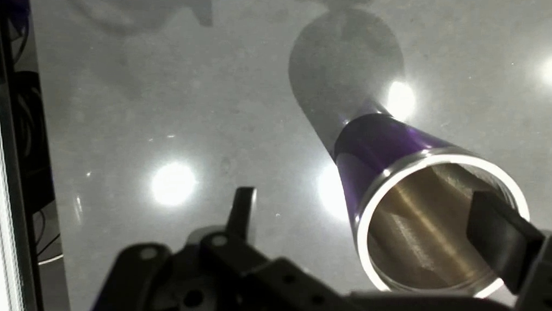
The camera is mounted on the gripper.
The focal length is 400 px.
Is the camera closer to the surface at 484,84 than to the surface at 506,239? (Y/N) N
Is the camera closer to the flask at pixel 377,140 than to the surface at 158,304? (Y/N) N
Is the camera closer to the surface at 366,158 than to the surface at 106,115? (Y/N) Y
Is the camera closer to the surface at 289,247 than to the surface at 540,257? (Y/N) N
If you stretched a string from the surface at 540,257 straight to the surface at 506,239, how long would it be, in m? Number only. 0.029
